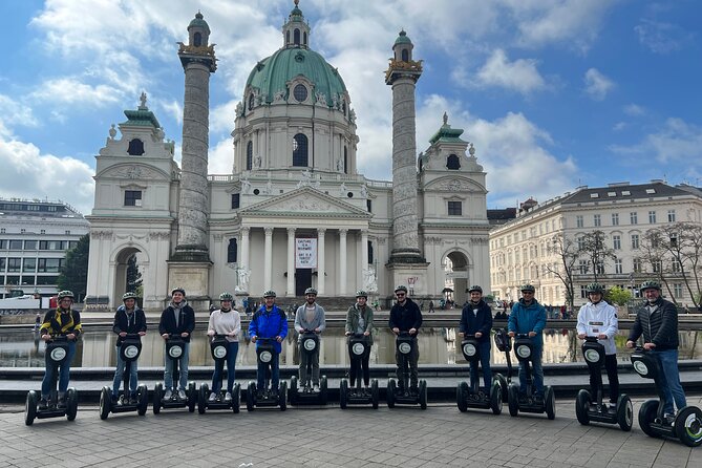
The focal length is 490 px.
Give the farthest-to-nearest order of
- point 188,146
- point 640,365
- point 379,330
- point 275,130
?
point 275,130 → point 188,146 → point 379,330 → point 640,365

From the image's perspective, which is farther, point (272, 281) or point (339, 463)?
point (272, 281)

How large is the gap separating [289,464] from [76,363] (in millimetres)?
11645

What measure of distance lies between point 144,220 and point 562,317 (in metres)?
37.2

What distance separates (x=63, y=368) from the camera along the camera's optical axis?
25.2ft

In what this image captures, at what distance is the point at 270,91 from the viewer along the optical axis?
57.4 metres

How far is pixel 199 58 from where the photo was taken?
4241 centimetres

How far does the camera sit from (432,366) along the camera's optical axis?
37.1ft

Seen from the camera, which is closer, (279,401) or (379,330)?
(279,401)

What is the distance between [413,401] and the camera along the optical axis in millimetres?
8531

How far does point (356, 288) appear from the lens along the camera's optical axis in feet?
156

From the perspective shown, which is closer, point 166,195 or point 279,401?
point 279,401

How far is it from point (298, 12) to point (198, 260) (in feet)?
133

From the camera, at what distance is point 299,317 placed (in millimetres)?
8906

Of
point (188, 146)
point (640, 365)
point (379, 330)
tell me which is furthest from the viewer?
point (188, 146)

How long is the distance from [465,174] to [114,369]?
45999 mm

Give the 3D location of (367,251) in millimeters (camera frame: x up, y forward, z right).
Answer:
(-1766, 49688, 1713)

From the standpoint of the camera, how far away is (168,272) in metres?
44.0

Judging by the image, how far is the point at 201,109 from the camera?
4259 centimetres

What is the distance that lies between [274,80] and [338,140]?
34.5ft

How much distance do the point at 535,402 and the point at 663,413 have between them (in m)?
1.78

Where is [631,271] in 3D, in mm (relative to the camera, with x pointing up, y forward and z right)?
(-4486, 58656, 33741)

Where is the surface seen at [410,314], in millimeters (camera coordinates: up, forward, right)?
(-1429, 8672, 1065)
